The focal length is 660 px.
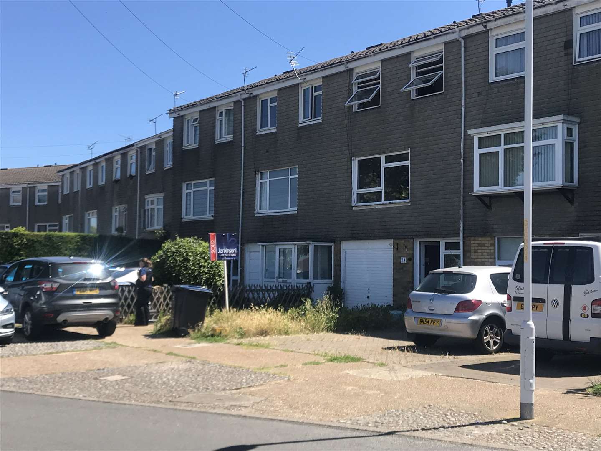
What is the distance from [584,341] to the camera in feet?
32.7

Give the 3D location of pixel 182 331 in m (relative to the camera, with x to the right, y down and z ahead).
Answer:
(-2.60, 2.33, 14.57)

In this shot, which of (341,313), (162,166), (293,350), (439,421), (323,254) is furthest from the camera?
(162,166)

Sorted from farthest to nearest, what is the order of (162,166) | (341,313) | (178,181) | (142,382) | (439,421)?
(162,166) > (178,181) > (341,313) > (142,382) > (439,421)

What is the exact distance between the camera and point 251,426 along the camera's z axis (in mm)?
6977

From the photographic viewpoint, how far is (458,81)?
59.4ft

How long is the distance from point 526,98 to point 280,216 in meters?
16.1

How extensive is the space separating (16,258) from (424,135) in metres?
18.3

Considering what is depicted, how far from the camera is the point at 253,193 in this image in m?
24.1

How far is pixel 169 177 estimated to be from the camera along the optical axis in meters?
32.8

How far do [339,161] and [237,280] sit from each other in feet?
22.0

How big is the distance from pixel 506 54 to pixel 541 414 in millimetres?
12195

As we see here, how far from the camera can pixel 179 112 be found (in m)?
27.6

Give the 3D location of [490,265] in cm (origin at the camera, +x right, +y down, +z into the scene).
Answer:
(490, 103, 1716)

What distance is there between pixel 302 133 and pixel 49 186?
32.0 metres

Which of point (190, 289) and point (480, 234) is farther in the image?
point (480, 234)

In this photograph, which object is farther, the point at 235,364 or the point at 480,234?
the point at 480,234

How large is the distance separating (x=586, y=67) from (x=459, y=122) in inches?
138

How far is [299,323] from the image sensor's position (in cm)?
1589

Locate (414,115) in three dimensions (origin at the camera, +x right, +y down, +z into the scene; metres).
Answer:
(3.28, -3.16, 19.12)

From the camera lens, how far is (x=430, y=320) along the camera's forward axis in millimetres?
12414

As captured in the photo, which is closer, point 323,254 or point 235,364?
point 235,364

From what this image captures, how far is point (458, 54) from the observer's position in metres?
18.2
